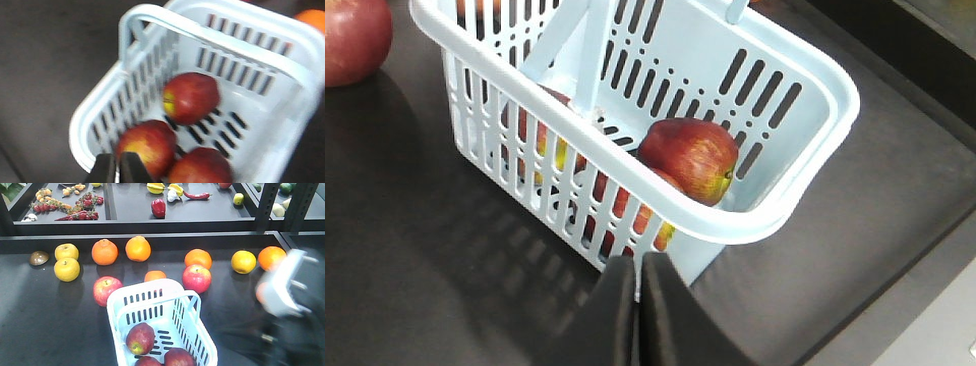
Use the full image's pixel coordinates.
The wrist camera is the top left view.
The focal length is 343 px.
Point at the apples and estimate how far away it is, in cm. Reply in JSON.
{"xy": [190, 96], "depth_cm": 44.8}
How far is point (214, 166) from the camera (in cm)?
40.6
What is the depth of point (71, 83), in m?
0.563
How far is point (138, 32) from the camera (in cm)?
35.7
